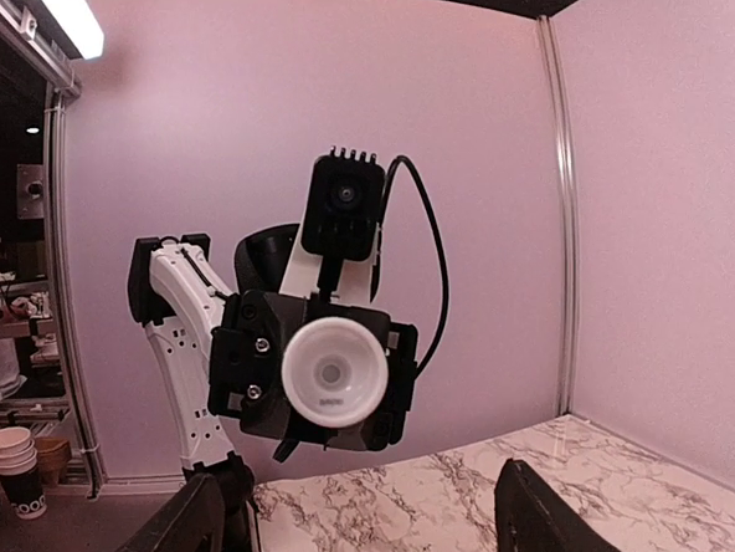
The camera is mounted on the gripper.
Q: Find the depth of the point at (253, 412). [mm] Just the number.
A: 189
Q: I wonder if the point at (299, 32) is further away from the camera than the point at (646, 527). Write 1 for yes and 0 for no.
A: 1
Q: which one closer to camera, the point at (301, 88) or the point at (560, 313)?
A: point at (301, 88)
Q: Looking at this photo, what's the depth of the point at (503, 185)? [mm] Just the number.
A: 865
Q: If I drew a straight line from the point at (299, 32) to the point at (712, 198), how long would it be? [mm] Just the number.
A: 796
Q: How far apart are the point at (646, 527) and the point at (253, 412) in real space, point to point? [mm] Just the number.
A: 605
